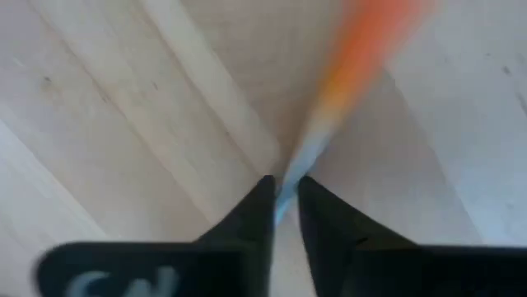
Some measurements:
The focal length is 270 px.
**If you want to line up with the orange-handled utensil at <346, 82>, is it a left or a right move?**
I'd say right.

